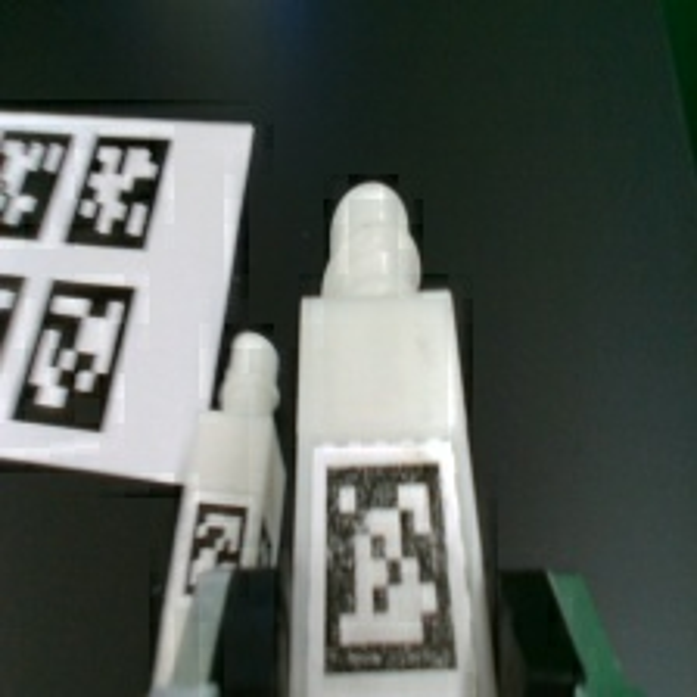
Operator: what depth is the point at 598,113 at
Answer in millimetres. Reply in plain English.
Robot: The distance from the camera to the point at 598,113 is 292 mm.
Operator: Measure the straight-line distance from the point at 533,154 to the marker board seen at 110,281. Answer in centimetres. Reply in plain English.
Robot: The distance separating the point at 533,154 and the marker board seen at 110,281 is roughly 23.9 cm.
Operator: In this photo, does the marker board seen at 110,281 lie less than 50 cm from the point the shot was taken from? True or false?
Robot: True
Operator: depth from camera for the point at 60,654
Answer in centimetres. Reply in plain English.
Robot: Measured from the camera, the point at 60,654 is 20.3 cm away.
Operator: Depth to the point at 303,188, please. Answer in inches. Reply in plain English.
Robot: Relative to the camera, the point at 303,188 sits at a depth of 11.1 in.
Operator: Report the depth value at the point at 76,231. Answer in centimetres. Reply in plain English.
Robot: Looking through the camera, the point at 76,231 is about 27.7 cm away.
